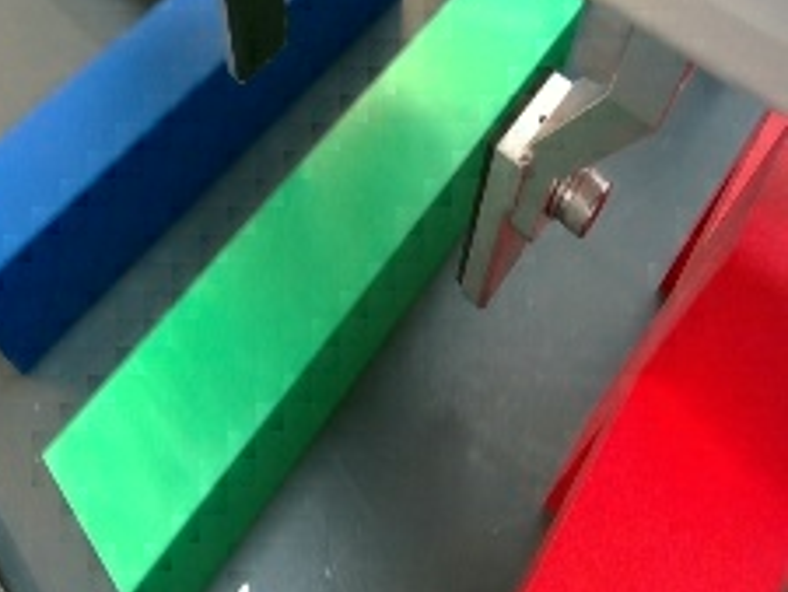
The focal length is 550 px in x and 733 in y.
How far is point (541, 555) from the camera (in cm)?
9.6
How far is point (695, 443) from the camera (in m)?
0.097
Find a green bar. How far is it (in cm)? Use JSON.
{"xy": [173, 460], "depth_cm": 13.3}
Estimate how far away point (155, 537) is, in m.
0.125
